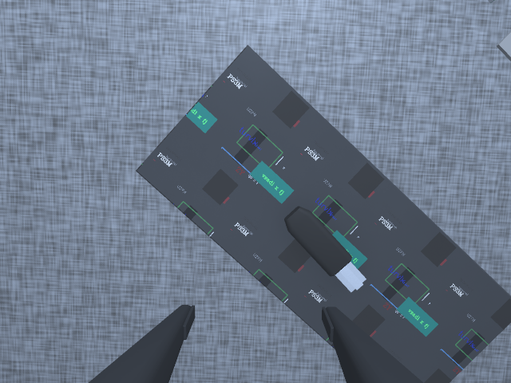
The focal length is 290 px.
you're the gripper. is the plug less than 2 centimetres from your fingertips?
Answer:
no
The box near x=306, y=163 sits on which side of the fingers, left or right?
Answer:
right
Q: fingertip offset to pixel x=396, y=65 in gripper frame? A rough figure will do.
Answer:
right 10 centimetres, up 14 centimetres and forward 8 centimetres
